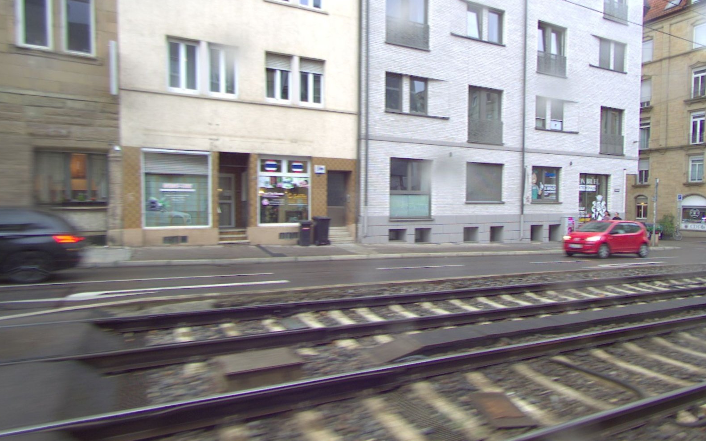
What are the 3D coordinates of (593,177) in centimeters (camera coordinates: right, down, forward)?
(1358, -234, 2446)

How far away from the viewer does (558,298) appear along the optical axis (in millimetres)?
8678

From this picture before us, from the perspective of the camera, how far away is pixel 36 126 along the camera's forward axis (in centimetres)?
1288

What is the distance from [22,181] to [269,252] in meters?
7.37

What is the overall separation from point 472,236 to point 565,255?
5005 mm

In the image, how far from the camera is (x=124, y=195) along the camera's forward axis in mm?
14029

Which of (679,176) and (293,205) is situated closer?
(293,205)

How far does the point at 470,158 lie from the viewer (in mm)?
20133

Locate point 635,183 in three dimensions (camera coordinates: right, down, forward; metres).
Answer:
(26.03, -3.27, 39.93)

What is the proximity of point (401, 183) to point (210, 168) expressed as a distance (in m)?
10.2

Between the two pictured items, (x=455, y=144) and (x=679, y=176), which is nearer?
(x=455, y=144)

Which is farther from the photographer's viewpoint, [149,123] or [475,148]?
[475,148]

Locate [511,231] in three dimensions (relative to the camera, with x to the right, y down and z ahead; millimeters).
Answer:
(7808, 511, 21488)

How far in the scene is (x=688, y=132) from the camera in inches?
1441

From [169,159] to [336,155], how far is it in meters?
6.05

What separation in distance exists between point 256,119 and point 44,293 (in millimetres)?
9678

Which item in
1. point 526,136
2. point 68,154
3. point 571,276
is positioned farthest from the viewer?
point 526,136

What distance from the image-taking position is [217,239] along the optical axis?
50.1 feet

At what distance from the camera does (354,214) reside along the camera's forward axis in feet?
57.8

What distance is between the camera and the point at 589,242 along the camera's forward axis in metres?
17.0

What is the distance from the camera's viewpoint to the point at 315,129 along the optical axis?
16786mm

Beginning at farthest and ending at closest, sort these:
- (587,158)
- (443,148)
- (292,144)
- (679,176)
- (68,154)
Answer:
(679,176) → (587,158) → (443,148) → (292,144) → (68,154)

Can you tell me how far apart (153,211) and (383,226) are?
864cm
